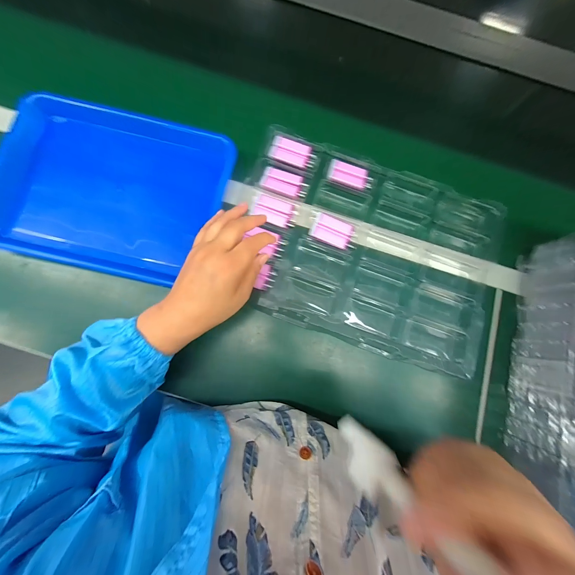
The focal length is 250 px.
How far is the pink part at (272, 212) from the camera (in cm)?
38.5
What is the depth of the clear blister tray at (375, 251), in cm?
38.9
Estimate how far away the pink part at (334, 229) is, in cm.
38.2
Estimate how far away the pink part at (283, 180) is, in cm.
38.9
